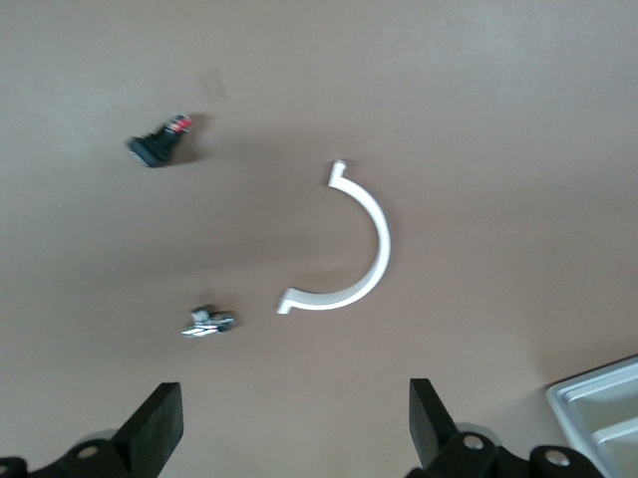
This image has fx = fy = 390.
Which would the camera see as farther away: the surface at (393, 393) or the surface at (163, 68)? Reply in plain English.
I think the surface at (393, 393).
The surface at (329, 427) — depth? Reply in plain English.
Depth: 21.8 inches.
From this vantage point, how far off is the surface at (402, 396)? Reply in plain English.
20.7 inches or so.
How far from the camera would you say the surface at (195, 314) is? Reply in plain English.
Around 18.9 inches.
Estimate how far from the lens the surface at (433, 40) is. Reply in plain English.
Maybe 14.4 inches.
